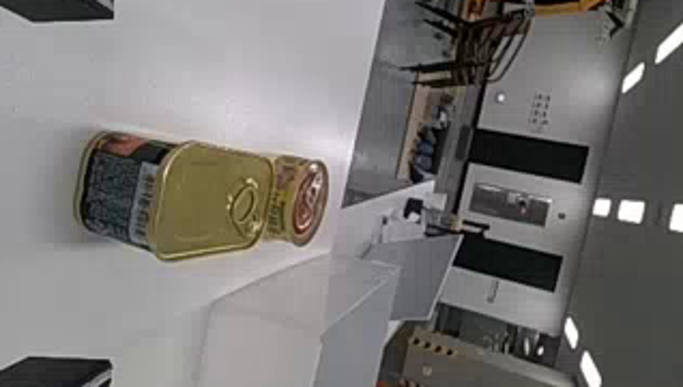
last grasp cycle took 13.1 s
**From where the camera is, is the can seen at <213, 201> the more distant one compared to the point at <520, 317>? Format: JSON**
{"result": false}

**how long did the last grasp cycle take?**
13.1 s

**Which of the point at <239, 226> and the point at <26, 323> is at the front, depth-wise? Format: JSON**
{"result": "point at <26, 323>"}

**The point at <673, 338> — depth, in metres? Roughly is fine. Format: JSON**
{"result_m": 4.3}

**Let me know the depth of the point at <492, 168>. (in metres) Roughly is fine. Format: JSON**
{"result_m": 8.7}

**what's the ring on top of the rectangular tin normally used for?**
It's a pull tab for peeling the lid open.

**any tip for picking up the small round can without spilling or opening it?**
Grip the sides, avoid the tab.

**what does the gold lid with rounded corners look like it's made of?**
It looks like thin metal.

